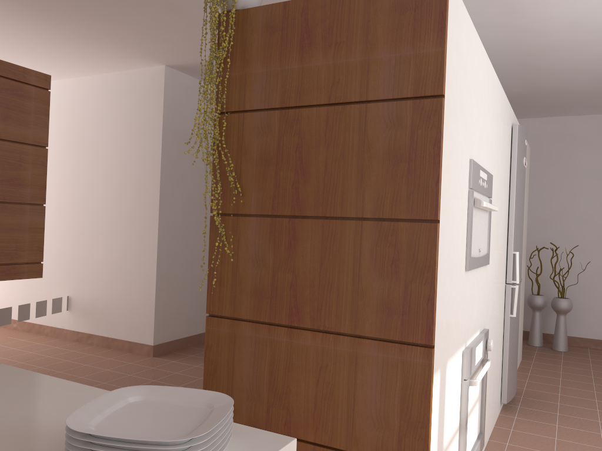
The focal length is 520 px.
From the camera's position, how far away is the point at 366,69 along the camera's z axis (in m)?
1.78

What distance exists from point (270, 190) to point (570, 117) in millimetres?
4957

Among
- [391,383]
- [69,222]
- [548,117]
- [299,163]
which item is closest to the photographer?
[391,383]

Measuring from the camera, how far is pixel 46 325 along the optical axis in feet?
16.7

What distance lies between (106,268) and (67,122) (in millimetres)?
1489

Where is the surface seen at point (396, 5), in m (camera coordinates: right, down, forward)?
(0.32, -0.73, 1.73)

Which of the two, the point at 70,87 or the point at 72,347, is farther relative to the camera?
the point at 70,87

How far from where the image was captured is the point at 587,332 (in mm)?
5581

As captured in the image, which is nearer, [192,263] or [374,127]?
[374,127]

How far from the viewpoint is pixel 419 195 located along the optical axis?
168cm

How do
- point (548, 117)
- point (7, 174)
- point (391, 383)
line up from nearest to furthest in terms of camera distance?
point (391, 383) < point (7, 174) < point (548, 117)

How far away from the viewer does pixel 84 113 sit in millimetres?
4900

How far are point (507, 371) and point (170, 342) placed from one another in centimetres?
279

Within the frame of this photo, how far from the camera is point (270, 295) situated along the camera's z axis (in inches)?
76.1

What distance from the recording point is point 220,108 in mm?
2050

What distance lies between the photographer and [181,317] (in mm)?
4766

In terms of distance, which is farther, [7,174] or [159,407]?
[7,174]

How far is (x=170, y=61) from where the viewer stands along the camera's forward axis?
434cm

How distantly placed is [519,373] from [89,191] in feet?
13.6

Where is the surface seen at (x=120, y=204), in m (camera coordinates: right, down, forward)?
(-1.62, -0.19, 4.66)

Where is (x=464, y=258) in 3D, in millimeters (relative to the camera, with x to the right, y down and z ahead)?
(650, 130, 2077)

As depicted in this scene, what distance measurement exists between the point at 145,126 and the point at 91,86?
31.8 inches

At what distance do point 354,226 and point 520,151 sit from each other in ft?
7.17
